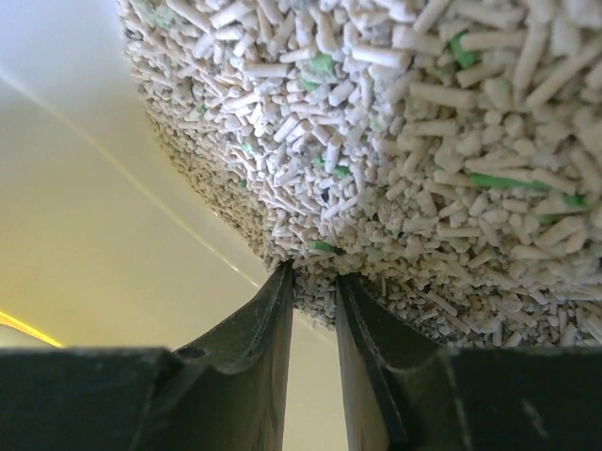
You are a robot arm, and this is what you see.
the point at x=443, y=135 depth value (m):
0.074
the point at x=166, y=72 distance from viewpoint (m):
0.117
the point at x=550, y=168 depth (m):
0.063
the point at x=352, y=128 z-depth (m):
0.087
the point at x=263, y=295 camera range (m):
0.113
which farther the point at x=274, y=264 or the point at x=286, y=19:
point at x=274, y=264
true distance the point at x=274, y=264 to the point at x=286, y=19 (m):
0.084
